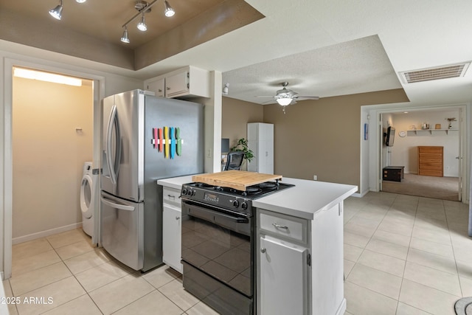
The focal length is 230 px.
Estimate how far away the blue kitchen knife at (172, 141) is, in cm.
251.0
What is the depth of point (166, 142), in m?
2.447
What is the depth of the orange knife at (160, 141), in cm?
240.0
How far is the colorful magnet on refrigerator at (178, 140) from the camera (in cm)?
257.8
